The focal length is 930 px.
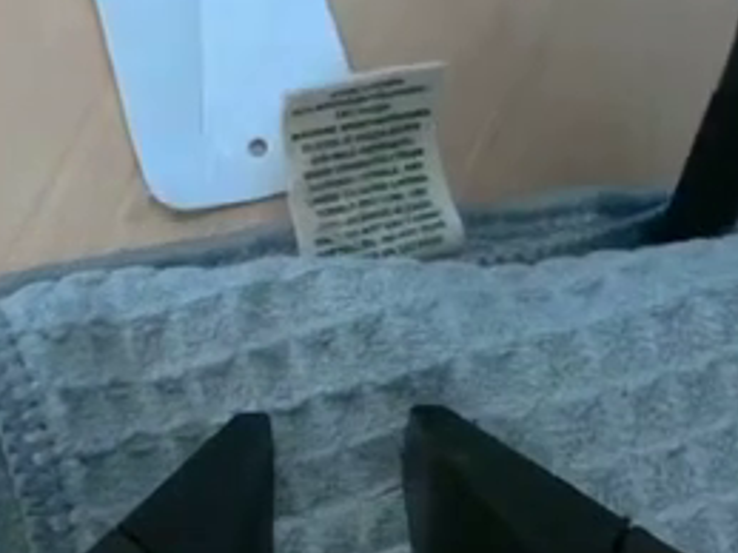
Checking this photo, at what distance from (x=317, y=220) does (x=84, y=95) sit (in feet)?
0.13

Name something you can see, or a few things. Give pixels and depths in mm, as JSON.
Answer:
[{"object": "white card tag", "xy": [206, 41], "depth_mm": 141}, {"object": "care label", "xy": [369, 163], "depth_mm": 142}]

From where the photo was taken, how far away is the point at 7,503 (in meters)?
0.11

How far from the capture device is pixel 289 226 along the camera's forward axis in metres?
0.14

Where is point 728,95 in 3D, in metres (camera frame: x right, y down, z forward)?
(0.051, -0.026, 0.141)

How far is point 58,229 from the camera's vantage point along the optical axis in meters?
0.13

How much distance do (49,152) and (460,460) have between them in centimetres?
7.7

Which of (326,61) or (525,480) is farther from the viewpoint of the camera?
(326,61)

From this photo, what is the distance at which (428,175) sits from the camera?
0.14 m

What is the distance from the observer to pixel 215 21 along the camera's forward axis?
142 millimetres

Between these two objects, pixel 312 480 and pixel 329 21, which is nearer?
pixel 312 480

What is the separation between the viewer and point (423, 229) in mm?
142

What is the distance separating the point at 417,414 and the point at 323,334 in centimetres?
2.4

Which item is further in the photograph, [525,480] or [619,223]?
[619,223]

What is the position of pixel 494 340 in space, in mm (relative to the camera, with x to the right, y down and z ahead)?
(16, 9, 129)

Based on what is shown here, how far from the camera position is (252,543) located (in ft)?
0.25

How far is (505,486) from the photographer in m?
0.08
